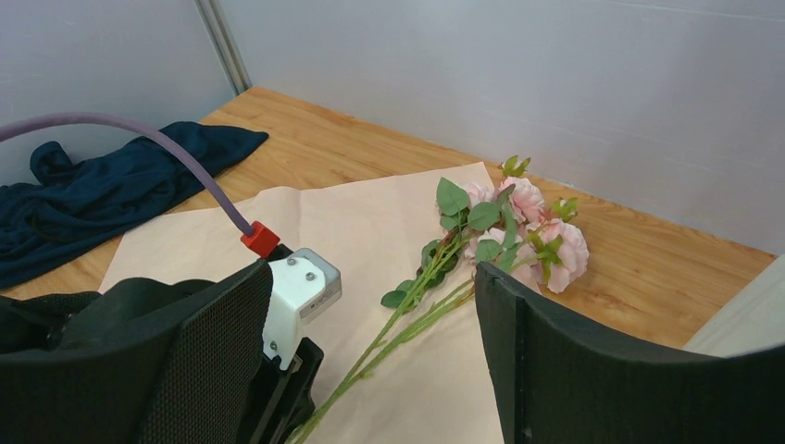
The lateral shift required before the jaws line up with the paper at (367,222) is 25 millimetres left.
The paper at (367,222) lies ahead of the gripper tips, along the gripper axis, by 262 millimetres.
